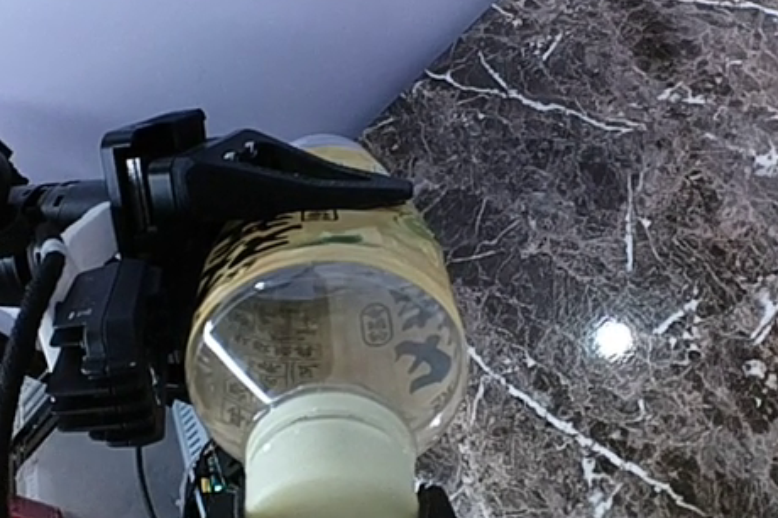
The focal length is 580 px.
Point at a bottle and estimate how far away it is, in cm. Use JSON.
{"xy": [328, 358], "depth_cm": 12.1}
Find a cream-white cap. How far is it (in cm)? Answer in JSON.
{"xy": [332, 456], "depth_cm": 8.5}
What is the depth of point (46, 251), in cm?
15.0
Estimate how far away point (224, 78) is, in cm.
63.2
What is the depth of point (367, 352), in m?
0.121
